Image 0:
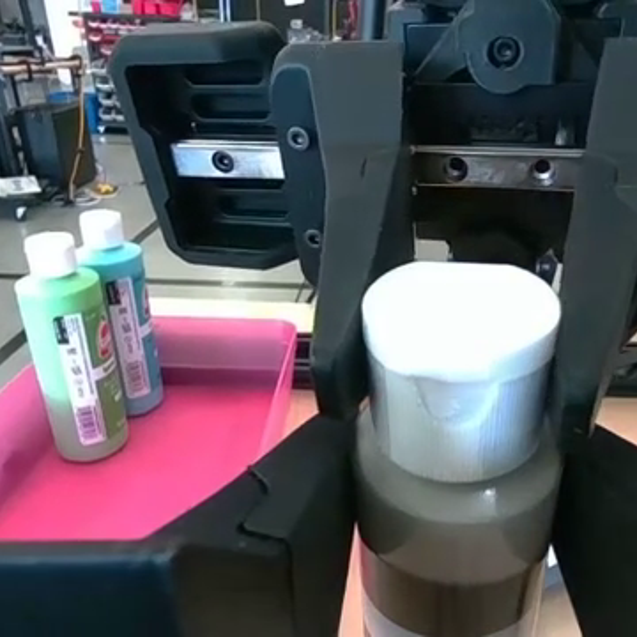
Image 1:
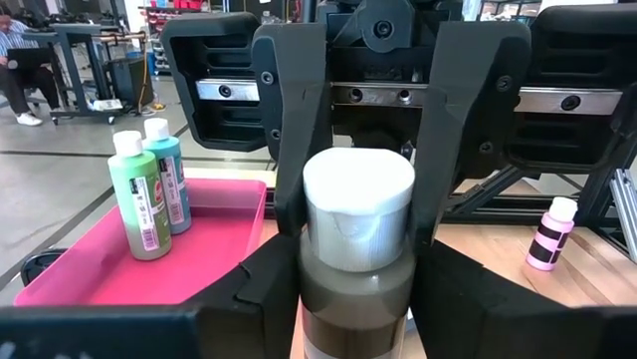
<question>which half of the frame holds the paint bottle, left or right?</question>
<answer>left</answer>
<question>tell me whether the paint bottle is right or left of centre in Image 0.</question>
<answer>left</answer>
